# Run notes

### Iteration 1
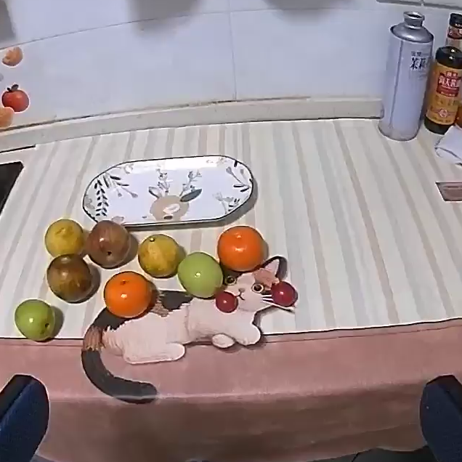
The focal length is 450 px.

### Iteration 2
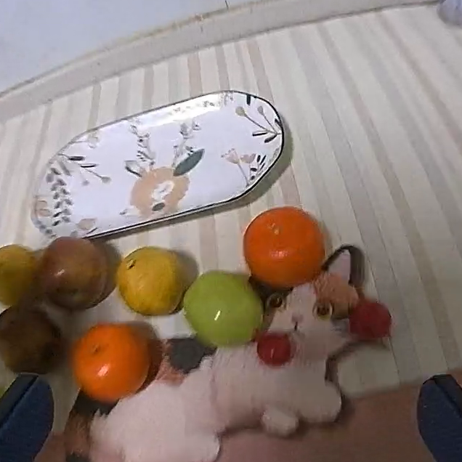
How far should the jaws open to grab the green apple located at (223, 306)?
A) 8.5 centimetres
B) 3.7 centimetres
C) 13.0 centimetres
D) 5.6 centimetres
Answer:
D
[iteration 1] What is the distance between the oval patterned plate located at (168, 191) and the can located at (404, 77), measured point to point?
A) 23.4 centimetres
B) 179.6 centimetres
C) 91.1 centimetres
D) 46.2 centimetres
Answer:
D
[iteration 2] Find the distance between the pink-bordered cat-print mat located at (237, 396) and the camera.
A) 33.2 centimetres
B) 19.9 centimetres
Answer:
A
